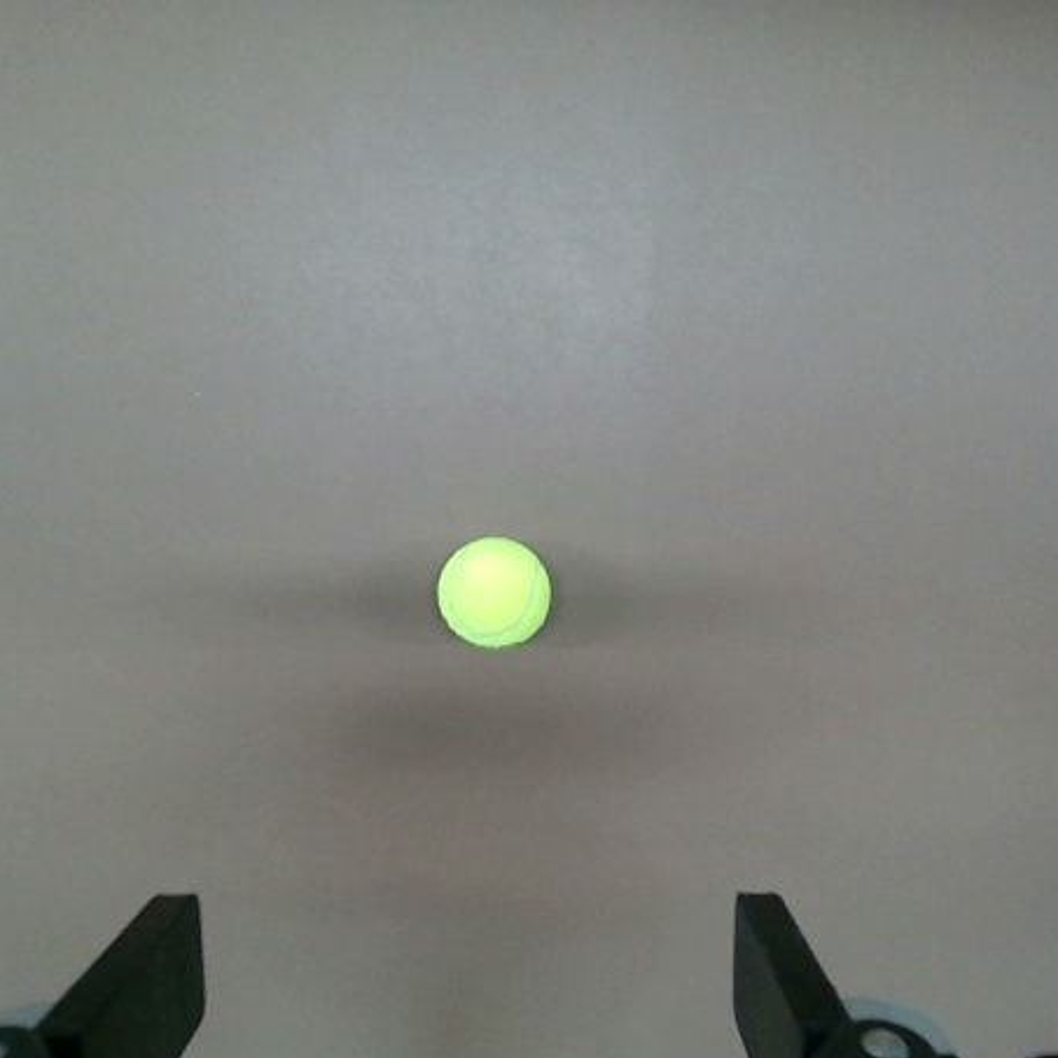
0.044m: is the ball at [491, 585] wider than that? Yes.
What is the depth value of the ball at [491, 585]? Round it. Roughly 49cm.
